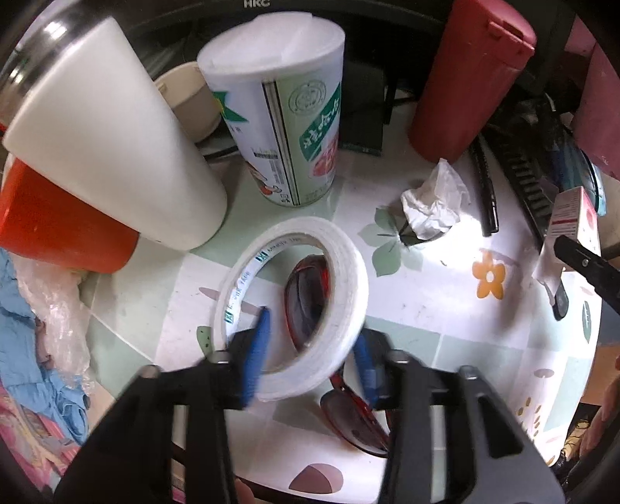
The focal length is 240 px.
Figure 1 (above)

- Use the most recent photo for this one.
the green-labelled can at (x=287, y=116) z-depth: 0.089m.
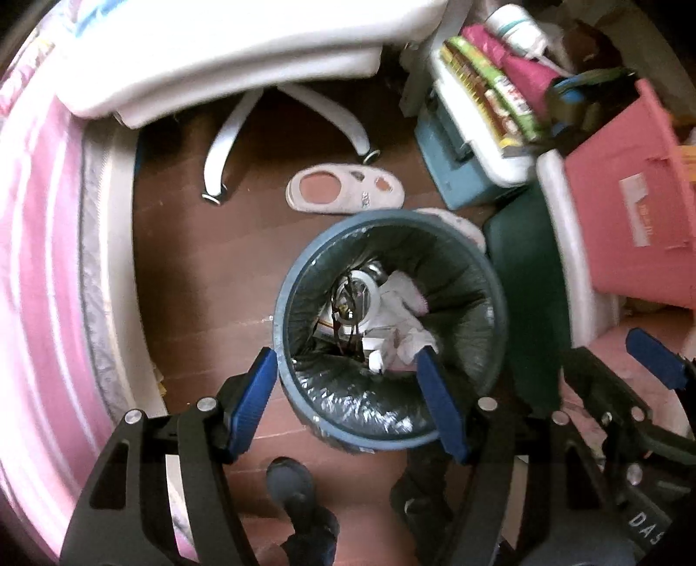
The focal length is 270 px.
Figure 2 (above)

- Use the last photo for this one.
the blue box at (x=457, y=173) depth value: 0.502m.
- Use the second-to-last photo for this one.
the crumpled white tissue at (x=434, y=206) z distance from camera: 0.159m.
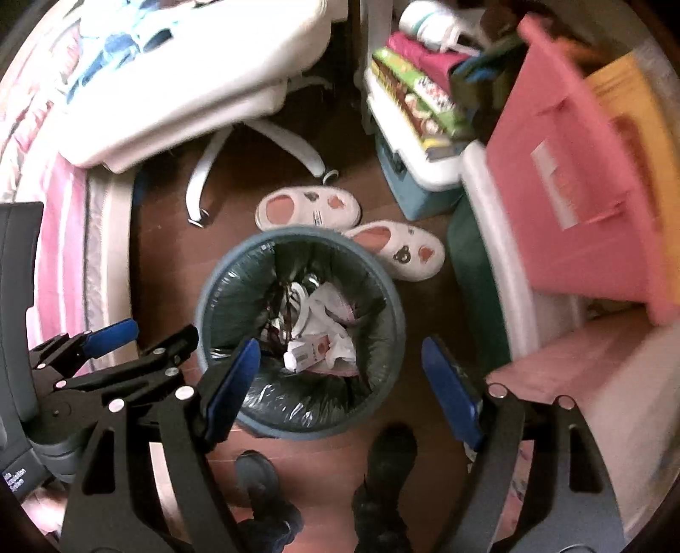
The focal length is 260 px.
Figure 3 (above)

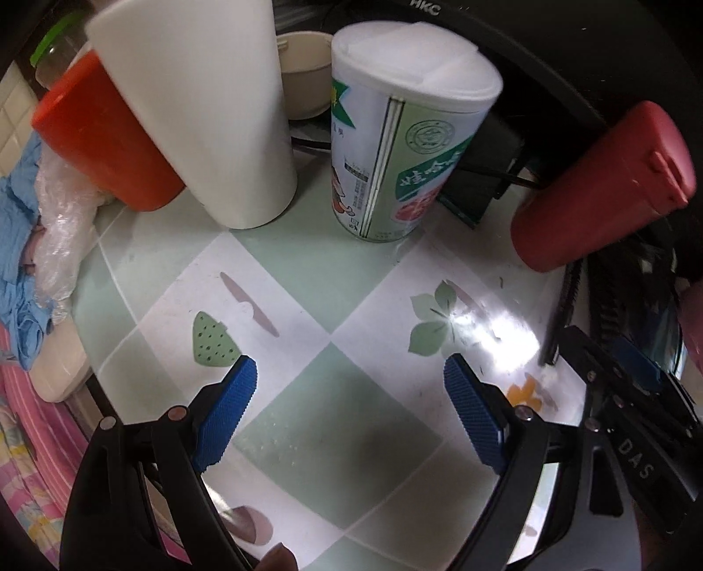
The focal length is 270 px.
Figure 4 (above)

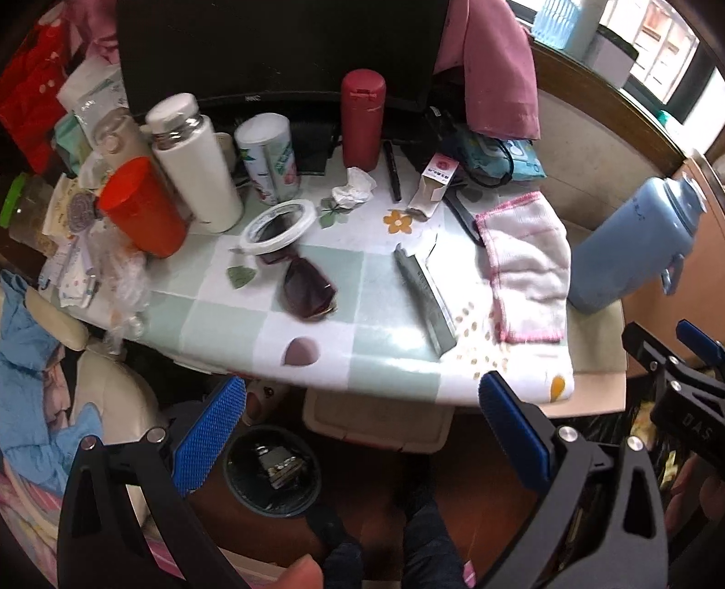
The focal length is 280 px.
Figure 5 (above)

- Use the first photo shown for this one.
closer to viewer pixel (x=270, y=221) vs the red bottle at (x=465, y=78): The red bottle at (x=465, y=78).
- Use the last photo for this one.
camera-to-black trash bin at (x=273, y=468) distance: 0.760m.
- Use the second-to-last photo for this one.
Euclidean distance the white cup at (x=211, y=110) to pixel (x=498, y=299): 0.201m.
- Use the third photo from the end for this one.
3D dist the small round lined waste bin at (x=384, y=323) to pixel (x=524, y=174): 0.241m.
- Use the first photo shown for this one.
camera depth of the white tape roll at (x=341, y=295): 0.100m.
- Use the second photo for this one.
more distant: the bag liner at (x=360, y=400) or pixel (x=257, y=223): Pixel (x=257, y=223).
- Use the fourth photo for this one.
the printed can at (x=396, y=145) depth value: 0.088m.
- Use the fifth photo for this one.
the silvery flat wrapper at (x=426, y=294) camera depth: 0.315m.
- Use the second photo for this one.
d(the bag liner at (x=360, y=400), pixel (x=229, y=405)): 0.242m.
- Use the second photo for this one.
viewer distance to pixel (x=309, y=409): 0.261m.
